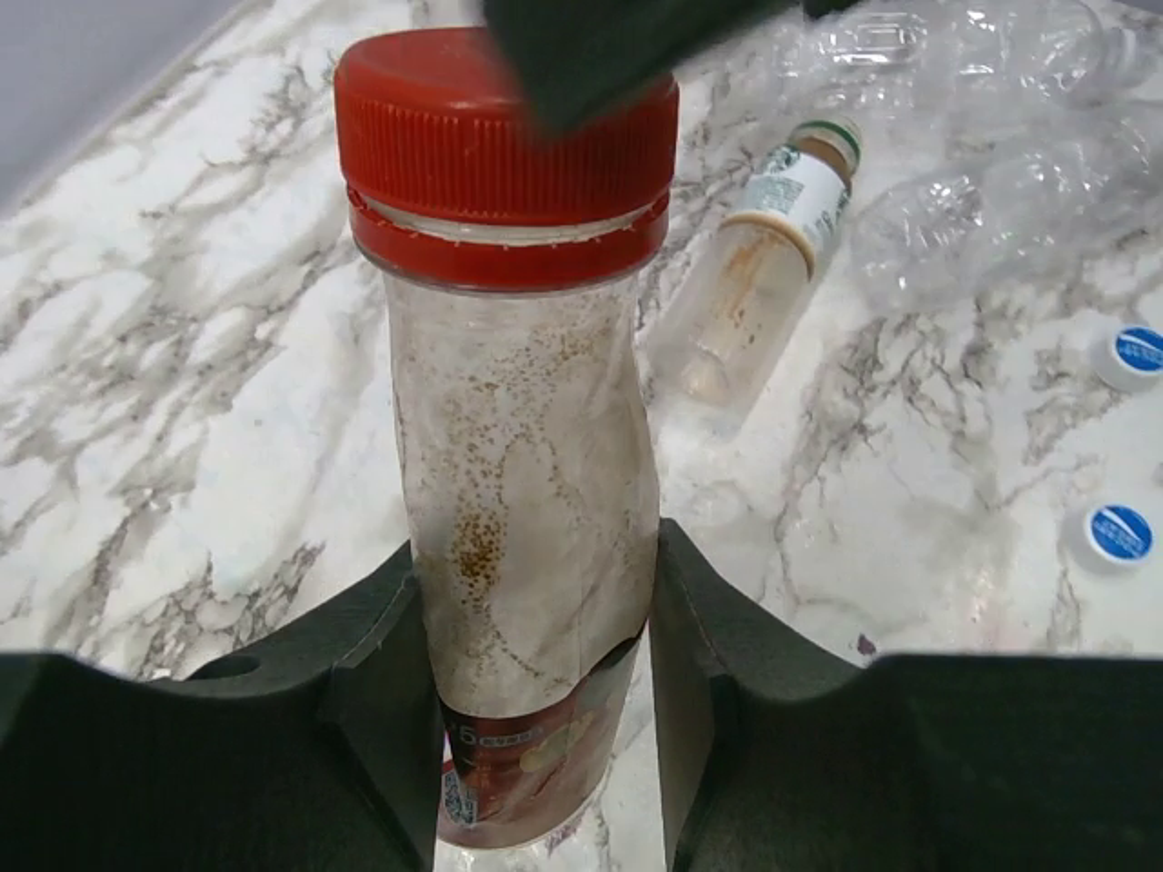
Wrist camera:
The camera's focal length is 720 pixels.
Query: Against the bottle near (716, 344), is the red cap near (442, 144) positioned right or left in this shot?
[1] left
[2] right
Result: [1]
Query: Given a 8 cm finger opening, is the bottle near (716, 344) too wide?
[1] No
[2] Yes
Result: [1]
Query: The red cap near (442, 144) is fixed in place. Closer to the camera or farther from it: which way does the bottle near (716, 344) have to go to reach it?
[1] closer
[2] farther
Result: [1]
